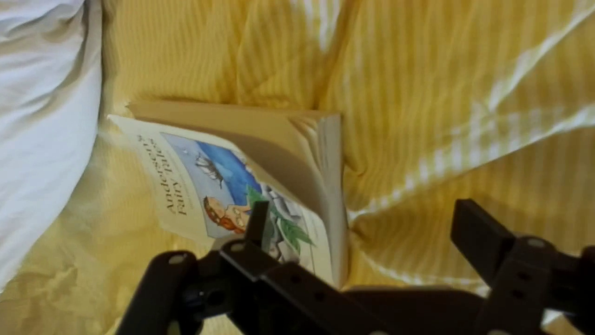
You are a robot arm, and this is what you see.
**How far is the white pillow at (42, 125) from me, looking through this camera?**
31.9 centimeters

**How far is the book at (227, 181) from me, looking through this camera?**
24.1 centimeters

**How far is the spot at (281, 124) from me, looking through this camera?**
20.2 centimeters

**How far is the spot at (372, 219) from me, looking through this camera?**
21.6 centimeters

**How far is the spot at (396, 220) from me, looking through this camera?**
20.8 centimeters

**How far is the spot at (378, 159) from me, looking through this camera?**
20.2 centimeters

